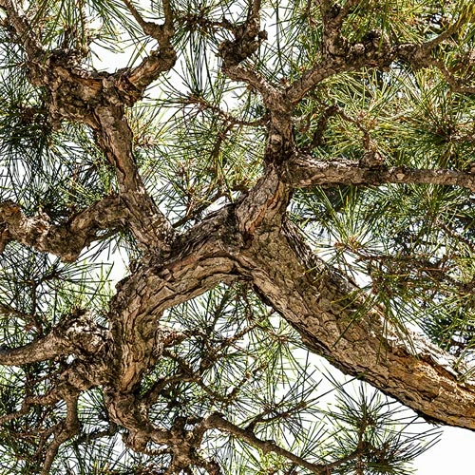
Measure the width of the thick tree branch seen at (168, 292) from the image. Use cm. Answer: About 12.0 cm
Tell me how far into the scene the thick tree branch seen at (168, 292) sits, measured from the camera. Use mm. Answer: About 2967 mm
